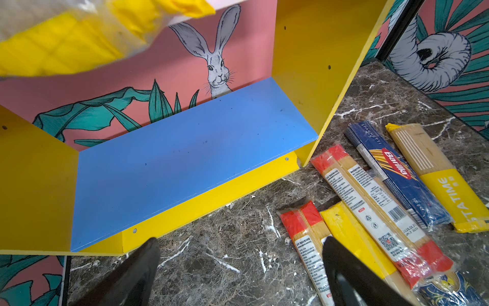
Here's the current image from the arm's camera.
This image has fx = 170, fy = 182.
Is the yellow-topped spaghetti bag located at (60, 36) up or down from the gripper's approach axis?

up

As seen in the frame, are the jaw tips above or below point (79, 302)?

above

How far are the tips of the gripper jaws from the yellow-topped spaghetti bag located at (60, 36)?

11.5cm

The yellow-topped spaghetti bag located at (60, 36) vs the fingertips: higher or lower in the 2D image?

higher

